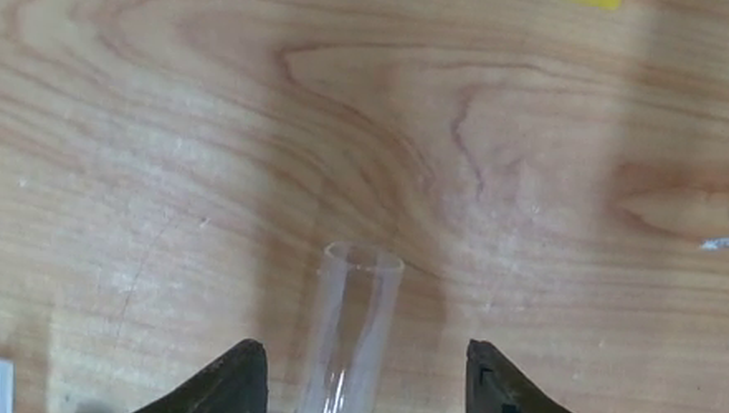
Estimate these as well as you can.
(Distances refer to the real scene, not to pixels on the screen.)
| point-to-point distance the spot at pixel column 25, row 2–the spot at pixel column 607, row 63 | 5 inches |
| lens-to-spot at pixel column 296, row 60 distance | 6 inches |
| distance between the spot at pixel column 301, row 349 and the spot at pixel column 556, row 48 | 4 inches |
